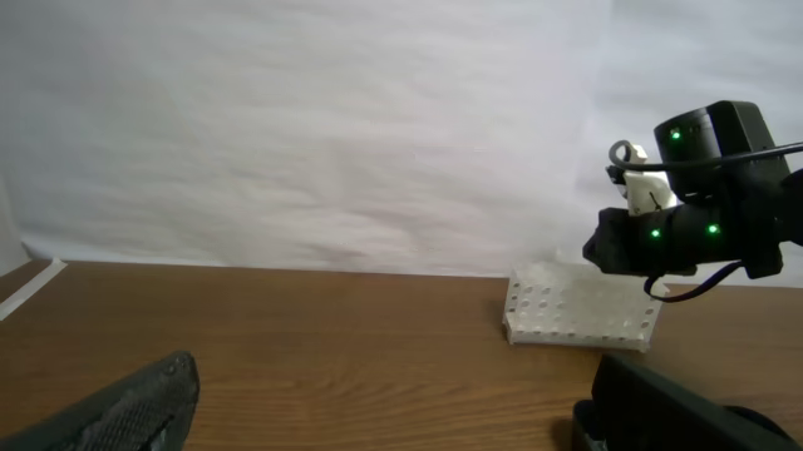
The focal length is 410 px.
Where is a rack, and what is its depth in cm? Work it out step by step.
Location: (580, 307)
Endpoints: (504, 301), (659, 311)
Apparent size = √((659 − 504)² + (311 − 301)²) = 155 px
Actual size ≈ 18.8 cm
Distance = focal length × actual size ÷ apparent size = 410 × 18.8 ÷ 155 = 49.7 cm
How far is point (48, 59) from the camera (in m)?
0.56
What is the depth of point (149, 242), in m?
0.67
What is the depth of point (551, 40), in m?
0.56
